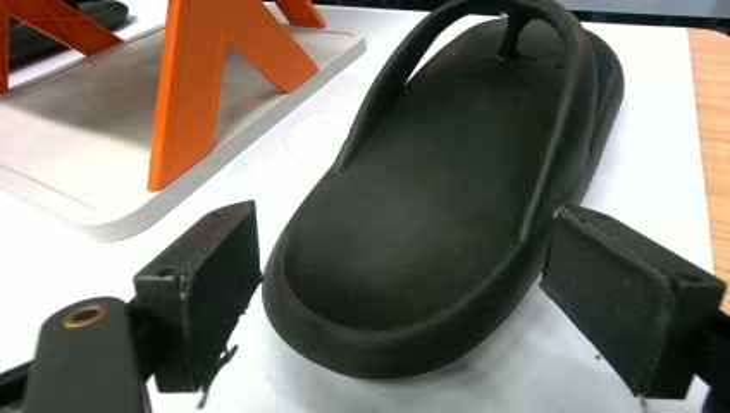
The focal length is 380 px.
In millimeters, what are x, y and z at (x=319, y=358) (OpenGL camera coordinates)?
(-13, -44, -108)

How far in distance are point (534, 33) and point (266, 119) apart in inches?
7.54

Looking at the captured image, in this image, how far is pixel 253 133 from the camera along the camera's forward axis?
0.229 m

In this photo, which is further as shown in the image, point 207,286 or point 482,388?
point 482,388

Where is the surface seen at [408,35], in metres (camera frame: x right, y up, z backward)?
(0.022, 0.085, -0.186)

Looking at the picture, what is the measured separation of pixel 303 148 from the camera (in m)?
0.221

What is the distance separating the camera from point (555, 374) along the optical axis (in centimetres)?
11.7

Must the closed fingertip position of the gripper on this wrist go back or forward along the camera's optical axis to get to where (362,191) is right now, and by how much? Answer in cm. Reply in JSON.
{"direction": "forward", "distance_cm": 4.1}

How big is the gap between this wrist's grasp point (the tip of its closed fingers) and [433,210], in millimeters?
36

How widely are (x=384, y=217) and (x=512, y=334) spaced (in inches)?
2.38

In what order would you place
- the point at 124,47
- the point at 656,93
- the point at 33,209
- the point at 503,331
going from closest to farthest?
the point at 503,331
the point at 33,209
the point at 656,93
the point at 124,47

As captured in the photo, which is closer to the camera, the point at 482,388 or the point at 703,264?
the point at 482,388

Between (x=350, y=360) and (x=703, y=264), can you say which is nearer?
(x=350, y=360)

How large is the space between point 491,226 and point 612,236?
0.061m

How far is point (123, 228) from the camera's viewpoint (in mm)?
175

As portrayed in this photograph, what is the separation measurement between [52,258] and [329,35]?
0.261 meters

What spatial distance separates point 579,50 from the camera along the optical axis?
15.3 centimetres

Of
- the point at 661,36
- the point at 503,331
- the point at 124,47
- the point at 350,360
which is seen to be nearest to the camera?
the point at 350,360

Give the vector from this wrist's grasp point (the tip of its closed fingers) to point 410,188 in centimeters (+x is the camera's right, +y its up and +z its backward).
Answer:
(1.0, 1.4, -4.1)

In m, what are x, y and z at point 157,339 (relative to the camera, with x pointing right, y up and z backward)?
(-0.037, -0.024, -0.066)

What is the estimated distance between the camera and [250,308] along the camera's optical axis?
0.472 feet

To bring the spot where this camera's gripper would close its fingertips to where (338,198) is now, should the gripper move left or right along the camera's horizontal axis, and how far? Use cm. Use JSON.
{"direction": "left", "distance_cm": 1.9}

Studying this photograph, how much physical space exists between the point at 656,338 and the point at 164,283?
0.276 feet

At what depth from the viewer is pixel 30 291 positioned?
159 millimetres

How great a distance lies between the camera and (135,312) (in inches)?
2.58

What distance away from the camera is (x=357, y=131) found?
0.554ft

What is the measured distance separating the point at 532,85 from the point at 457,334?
168mm
